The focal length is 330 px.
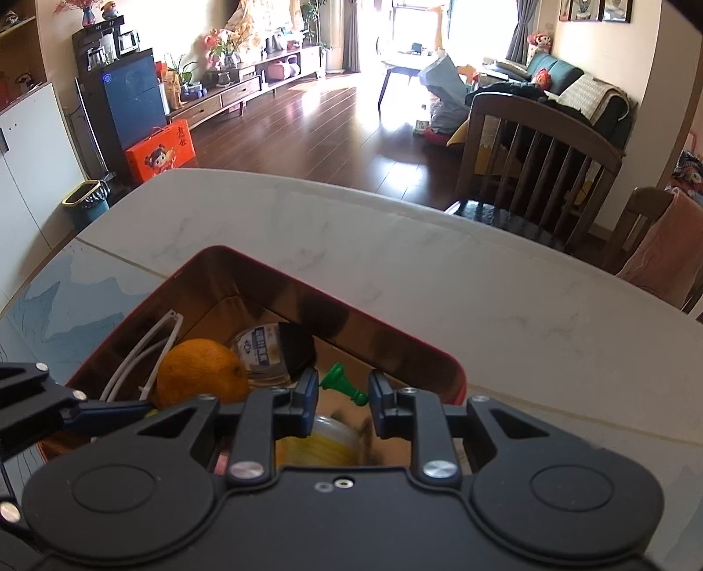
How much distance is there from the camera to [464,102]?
1.724 metres

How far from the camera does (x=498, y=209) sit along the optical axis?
2.990 feet

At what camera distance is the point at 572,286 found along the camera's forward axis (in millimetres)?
273

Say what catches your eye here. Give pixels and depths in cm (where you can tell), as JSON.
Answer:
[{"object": "orange", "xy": [202, 371], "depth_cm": 15.7}, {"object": "black-lidded jar", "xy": [273, 351], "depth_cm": 19.7}, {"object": "white marble table", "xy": [439, 272], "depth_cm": 28.1}, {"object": "green chess pawn", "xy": [343, 383]}]

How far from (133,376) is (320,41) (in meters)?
4.521

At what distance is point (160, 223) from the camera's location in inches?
12.97

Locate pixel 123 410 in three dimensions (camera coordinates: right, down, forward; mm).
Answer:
(-111, 55, 128)

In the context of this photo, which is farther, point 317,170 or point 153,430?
point 317,170

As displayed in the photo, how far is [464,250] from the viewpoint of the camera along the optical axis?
0.986 feet

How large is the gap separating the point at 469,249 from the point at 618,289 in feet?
0.626

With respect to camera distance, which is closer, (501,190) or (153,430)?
(153,430)

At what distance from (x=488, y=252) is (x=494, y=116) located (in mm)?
682

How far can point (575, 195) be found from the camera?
0.740 metres

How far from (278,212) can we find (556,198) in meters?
0.854

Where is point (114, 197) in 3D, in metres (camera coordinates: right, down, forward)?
(-1.458, -0.647, 1.597)

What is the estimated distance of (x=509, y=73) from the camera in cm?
245.4

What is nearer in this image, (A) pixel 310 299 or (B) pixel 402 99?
(A) pixel 310 299

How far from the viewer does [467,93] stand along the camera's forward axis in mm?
1767
